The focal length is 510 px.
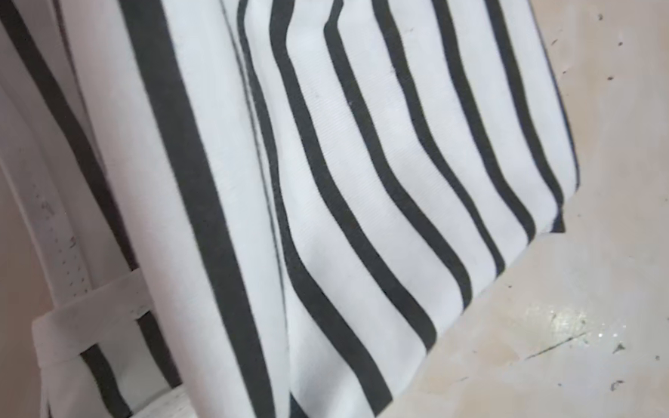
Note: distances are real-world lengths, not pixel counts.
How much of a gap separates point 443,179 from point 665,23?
6.43 inches

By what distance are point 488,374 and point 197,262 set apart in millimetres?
159

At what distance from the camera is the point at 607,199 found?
24.6 centimetres

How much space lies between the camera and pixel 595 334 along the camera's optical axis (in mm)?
237

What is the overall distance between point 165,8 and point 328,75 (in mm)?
97

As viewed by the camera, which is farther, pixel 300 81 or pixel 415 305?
pixel 415 305

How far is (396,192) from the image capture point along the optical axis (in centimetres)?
17.9

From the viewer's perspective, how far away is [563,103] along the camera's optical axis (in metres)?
0.23

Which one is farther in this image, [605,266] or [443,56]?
[605,266]

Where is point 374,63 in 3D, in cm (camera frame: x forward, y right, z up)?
(17.6, 1.2, 4.7)

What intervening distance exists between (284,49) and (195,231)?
0.09 m

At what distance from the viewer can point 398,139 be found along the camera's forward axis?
181 mm

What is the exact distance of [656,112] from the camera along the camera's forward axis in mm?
266

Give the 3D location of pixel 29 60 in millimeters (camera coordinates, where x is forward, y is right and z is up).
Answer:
(130, -86, 39)

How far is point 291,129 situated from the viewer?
156 millimetres

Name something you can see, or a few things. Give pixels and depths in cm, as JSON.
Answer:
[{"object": "striped cloth", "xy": [347, 75], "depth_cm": 16.9}]

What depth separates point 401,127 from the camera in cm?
18.2

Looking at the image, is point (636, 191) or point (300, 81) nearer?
point (300, 81)
